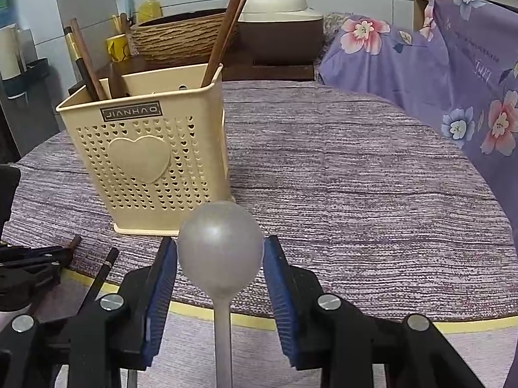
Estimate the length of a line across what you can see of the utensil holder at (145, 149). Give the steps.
Real size ≈ 17.0 cm
Opposite edges: (137, 73), (156, 235)
Apparent size = √((156 - 137)² + (235 - 73)²) = 163 px
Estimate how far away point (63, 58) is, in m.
0.954
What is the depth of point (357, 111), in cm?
48.6
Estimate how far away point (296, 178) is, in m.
0.366
